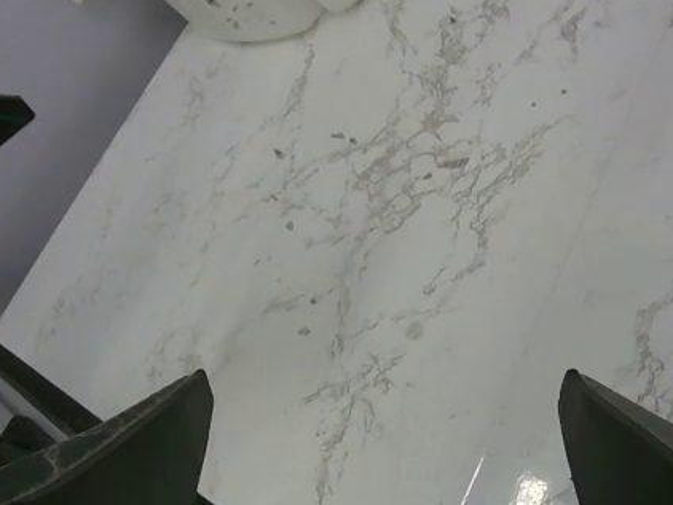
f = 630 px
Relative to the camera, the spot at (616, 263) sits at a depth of 14.1 in.
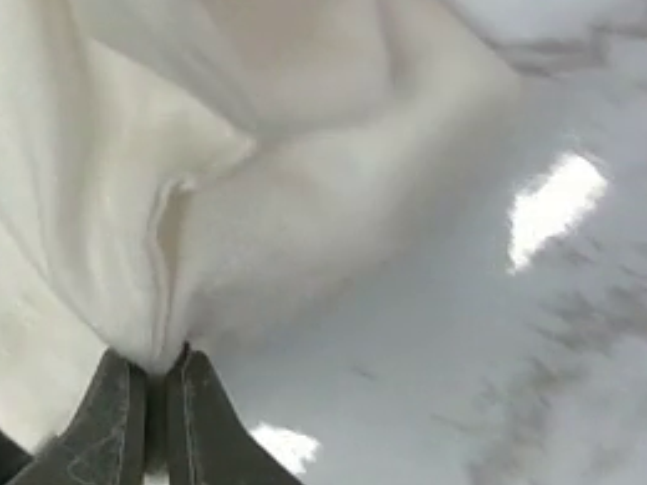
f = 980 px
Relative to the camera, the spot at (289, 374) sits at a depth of 6.1 in.
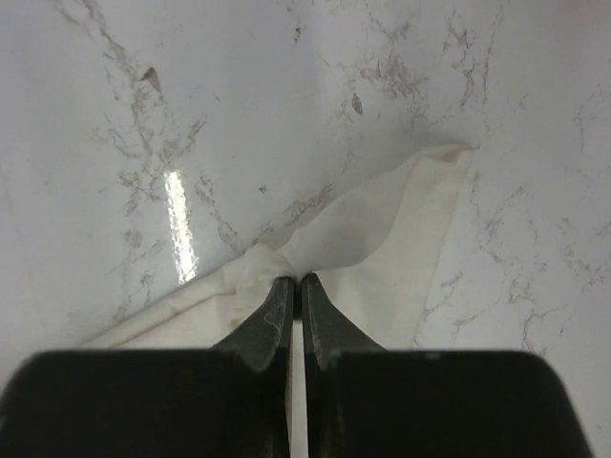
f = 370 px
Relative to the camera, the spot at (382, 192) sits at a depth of 9.5 in.
